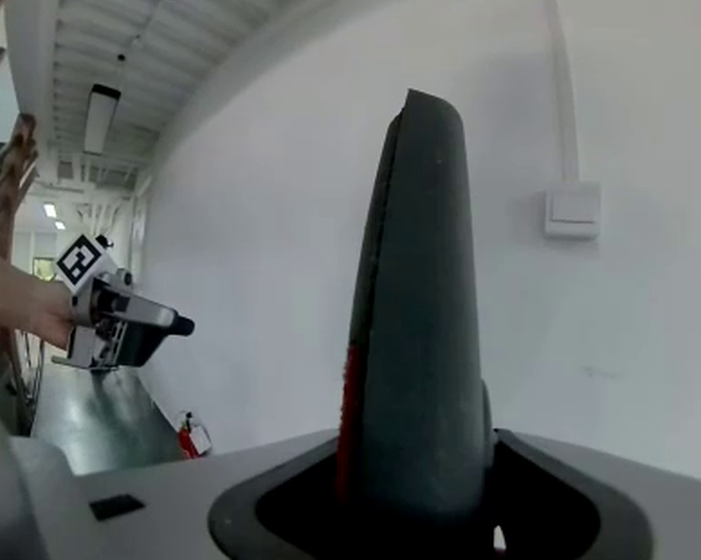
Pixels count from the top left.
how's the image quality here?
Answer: a bit soft, with wide-angle distortion
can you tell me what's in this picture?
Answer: a wide-angle view down a white-walled corridor, with a dark gripper finger up close and someone's arm at the left by a handheld device with a black and white square marker on it.
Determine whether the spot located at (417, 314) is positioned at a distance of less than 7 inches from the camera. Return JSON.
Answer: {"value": true}
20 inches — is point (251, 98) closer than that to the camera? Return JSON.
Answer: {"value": false}
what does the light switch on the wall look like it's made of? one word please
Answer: plastic
